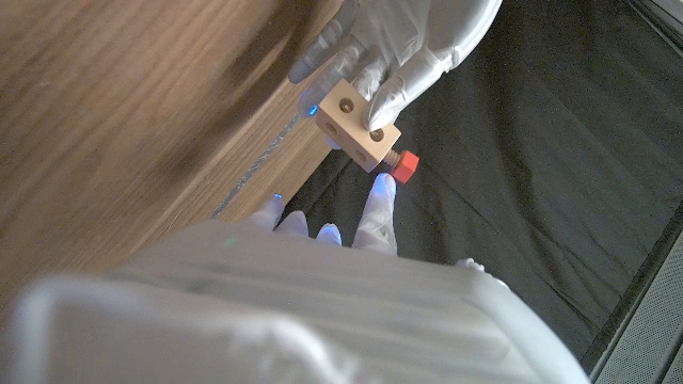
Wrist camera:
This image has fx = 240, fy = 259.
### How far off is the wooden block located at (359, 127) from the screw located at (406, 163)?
~4.3 centimetres.

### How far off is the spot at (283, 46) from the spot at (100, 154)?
~17.5 centimetres.

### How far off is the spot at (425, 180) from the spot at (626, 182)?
~55.3 centimetres.

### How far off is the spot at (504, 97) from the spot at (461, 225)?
~36.4 centimetres.

